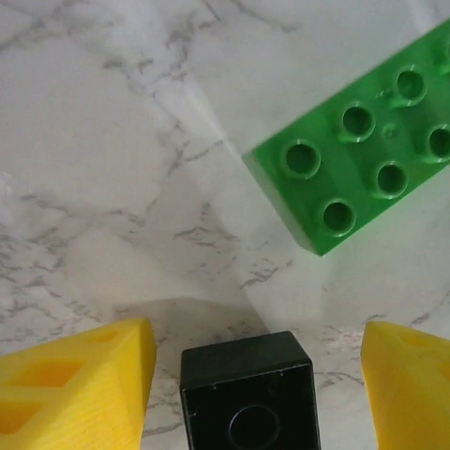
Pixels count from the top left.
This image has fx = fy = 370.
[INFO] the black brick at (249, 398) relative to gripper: left 0.2 cm; down 0.4 cm; back 1.5 cm
